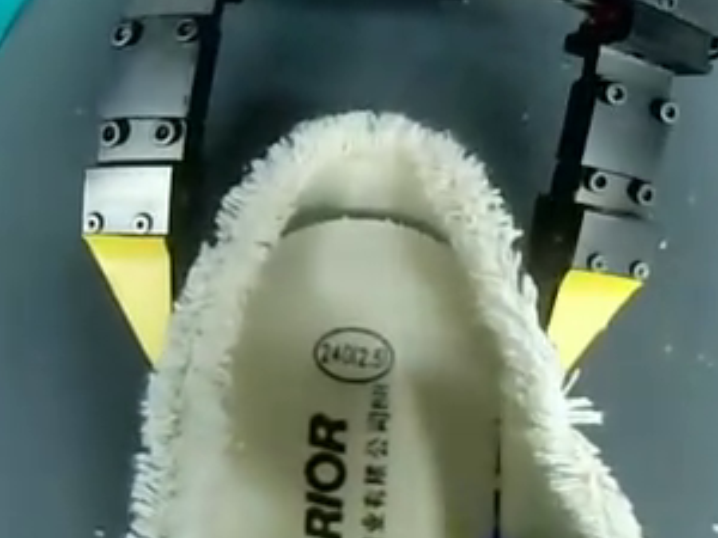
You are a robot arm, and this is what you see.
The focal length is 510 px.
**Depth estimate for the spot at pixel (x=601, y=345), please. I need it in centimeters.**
Somewhere near 14.0 centimeters.

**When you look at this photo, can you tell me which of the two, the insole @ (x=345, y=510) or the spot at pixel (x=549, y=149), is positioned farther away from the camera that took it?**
It's the spot at pixel (x=549, y=149).

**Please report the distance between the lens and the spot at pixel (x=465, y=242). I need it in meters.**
Somewhere near 0.097 meters.

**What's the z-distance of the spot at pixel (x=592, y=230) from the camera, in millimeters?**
Its depth is about 100 millimeters.

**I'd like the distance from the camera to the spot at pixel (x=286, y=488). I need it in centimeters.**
That's 9.7 centimeters.

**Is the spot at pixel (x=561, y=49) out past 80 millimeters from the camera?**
yes

